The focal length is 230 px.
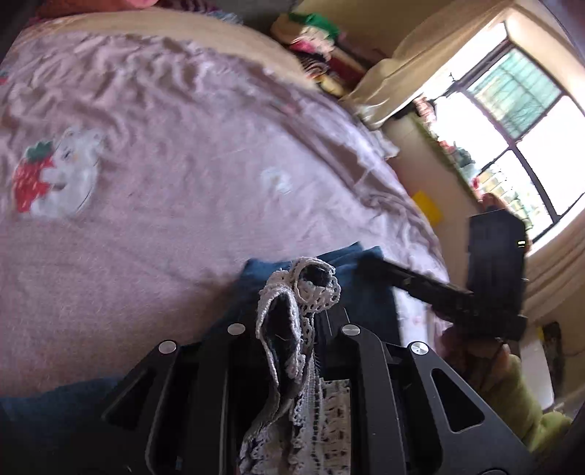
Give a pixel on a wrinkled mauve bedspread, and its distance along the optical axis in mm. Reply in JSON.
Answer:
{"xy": [175, 190], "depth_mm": 156}

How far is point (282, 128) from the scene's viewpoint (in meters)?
0.314

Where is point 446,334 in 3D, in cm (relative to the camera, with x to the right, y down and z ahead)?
(14.9, 9.8, 16.2)

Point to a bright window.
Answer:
(512,128)

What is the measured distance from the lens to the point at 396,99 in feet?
4.475

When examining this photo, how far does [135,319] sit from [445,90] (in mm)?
2903

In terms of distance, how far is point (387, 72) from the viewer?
4.297 feet

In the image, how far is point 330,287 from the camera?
103 millimetres

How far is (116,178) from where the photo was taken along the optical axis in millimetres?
125

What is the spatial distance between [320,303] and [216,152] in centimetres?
17.6

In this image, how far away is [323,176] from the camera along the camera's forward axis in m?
0.311

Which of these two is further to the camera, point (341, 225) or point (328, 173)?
point (328, 173)

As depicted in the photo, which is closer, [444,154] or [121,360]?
[121,360]

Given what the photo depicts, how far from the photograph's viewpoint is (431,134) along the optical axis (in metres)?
1.422

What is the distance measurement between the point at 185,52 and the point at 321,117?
327mm

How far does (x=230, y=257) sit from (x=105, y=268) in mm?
89

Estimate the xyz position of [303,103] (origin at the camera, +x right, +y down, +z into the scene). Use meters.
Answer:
(0.027, -0.287, 0.439)

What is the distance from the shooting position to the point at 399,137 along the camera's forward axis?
1.612 m
